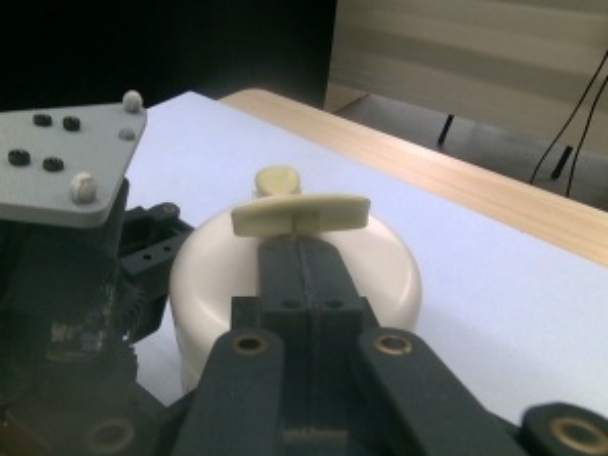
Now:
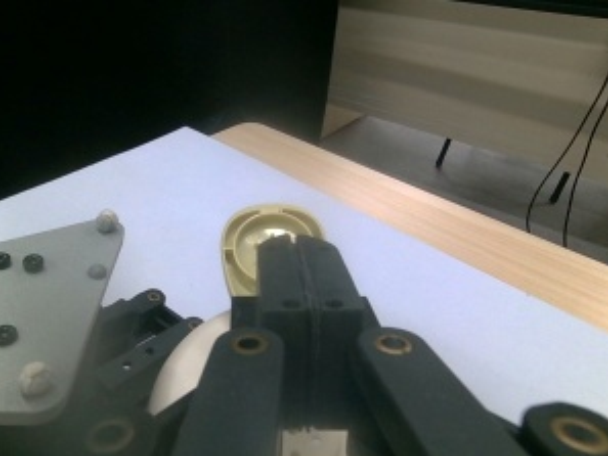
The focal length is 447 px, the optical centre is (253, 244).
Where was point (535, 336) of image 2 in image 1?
[533, 269]
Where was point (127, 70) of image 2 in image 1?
[130, 43]
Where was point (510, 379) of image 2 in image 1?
[509, 305]
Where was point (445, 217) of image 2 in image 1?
[447, 171]
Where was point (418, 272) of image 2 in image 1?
[421, 216]
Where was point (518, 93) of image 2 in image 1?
[520, 66]
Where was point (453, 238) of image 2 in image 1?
[455, 189]
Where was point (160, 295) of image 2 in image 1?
[175, 208]
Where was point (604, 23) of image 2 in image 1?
out of view
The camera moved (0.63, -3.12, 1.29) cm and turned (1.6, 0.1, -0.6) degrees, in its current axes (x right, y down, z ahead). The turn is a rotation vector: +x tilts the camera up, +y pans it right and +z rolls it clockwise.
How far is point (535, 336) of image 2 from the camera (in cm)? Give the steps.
In image 1: (533, 269)
Lens distortion: small
Corrected for the turn = (533, 269) rotated by (-1.6, -0.1, 0.6) degrees = (532, 284)
Disparity in y = 284 − 336 = -52 px
Pixels from centre = 284 − 244 = 40 px
Depth = (focal length × move down − pixels from centre × move ahead) / disparity = (447 × (-3.12) − 40 × 1.29) / (-52) = (-1394.64 − 51.6) / (-52) = -1446.24 / (-52) = 27.8 cm
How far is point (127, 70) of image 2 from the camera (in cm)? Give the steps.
In image 1: (130, 43)
Lens distortion: small
Corrected for the turn = (130, 43) rotated by (-1.6, -0.1, 0.6) degrees = (133, 56)
Disparity in y = 56 − 70 = -14 px
Pixels from centre = 56 − 244 = -188 px
Depth = (focal length × move down − pixels from centre × move ahead) / disparity = (447 × (-3.12) − (-188) × 1.29) / (-14) = (-1394.64 − (-242.52)) / (-14) = -1152.12 / (-14) = 82.3 cm
